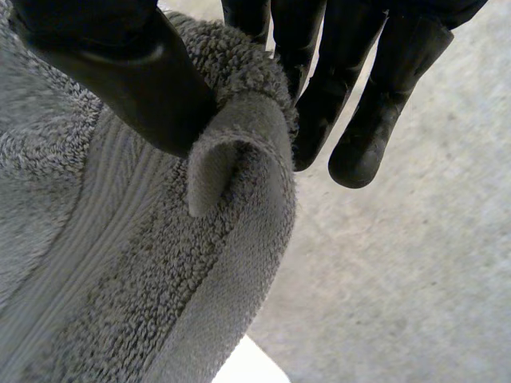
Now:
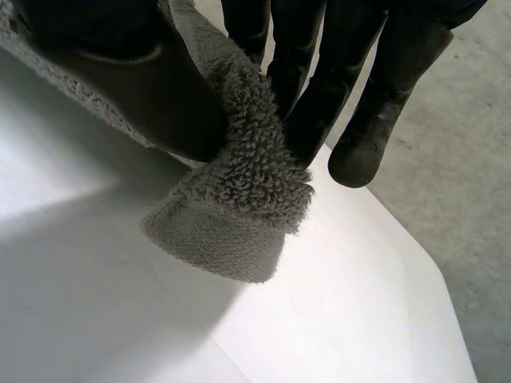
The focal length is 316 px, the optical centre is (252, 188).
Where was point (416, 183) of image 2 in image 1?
[267, 312]
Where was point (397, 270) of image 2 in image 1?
out of view
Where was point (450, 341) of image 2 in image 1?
out of view
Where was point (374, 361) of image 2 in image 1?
out of view
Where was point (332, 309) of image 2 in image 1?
out of view
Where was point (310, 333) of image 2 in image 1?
out of view
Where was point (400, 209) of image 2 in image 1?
[258, 335]
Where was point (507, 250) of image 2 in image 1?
[341, 365]
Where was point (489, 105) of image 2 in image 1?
[309, 252]
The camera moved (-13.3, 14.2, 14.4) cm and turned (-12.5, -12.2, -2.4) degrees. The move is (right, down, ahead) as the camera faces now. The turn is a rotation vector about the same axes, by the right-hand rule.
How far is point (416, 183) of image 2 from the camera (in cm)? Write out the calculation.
In image 1: (267, 312)
Lens distortion: small
Without the rotation = (267, 312) rotated by (12.5, 12.2, 2.4) degrees = (330, 242)
Disparity in x = 330 - 416 = -86 px
Pixels from centre = 330 - 252 = 78 px
Depth = (focal length * move right - pixels from centre * move ahead) / disparity = (316 * (-13.3) - 78 * 14.4) / (-86) = (-4202.8 - 1123.2) / (-86) = -5326 / (-86) = 61.9 cm
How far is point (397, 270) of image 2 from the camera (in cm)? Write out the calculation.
In image 1: out of view, so can't triangulate
Estimated depth: about 41.8 cm
